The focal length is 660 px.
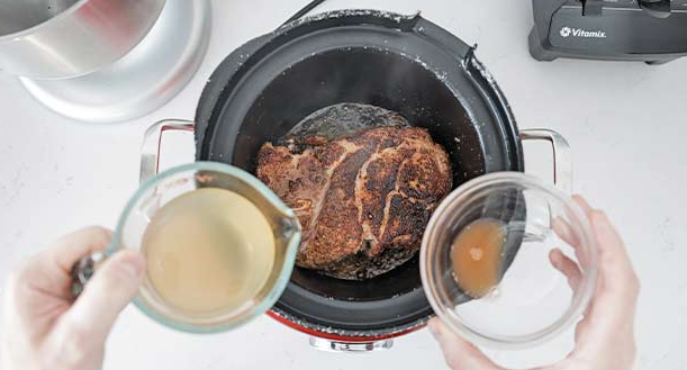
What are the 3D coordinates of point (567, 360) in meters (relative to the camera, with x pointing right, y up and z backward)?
(0.21, -0.16, -0.60)

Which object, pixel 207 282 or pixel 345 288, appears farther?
pixel 345 288

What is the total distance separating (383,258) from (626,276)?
254 millimetres

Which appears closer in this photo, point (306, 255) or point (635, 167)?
point (306, 255)

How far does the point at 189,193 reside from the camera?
1.99ft

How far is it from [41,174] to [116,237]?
39 centimetres

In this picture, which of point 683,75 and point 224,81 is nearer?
point 224,81

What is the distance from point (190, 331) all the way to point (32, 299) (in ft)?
0.45

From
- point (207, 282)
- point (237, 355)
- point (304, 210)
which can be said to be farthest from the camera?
point (237, 355)

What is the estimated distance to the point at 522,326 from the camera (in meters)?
0.63

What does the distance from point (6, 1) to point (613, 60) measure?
2.59ft

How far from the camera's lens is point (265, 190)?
58 centimetres

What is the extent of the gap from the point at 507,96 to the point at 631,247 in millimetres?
264

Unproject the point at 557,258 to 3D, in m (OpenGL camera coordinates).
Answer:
(0.21, -0.07, -0.65)

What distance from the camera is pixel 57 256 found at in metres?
0.58

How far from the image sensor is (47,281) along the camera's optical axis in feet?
1.89

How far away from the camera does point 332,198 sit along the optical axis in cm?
72

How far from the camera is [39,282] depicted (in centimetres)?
57

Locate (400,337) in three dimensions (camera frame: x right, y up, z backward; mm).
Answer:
(75, -200, -865)

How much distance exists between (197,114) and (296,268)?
190mm

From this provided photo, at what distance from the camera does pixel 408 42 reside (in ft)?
2.21

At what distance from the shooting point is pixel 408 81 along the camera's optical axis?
723mm

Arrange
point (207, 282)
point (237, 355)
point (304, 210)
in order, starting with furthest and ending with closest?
1. point (237, 355)
2. point (304, 210)
3. point (207, 282)
